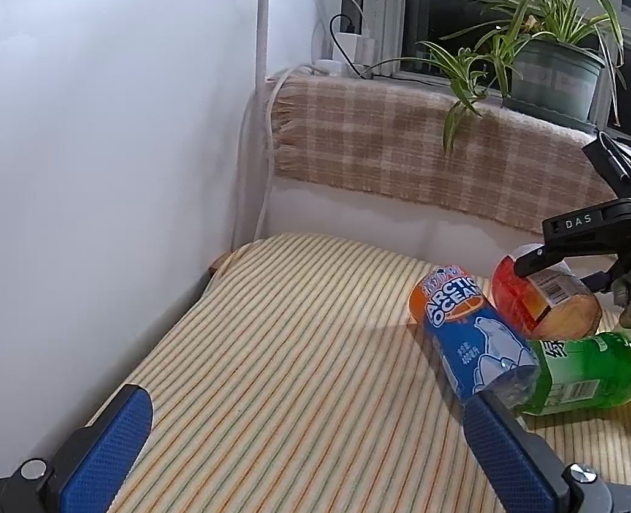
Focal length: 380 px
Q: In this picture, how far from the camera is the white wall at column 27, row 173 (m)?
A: 0.196 m.
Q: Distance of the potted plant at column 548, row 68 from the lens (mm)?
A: 392 mm.
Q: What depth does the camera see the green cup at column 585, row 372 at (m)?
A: 0.217 m.
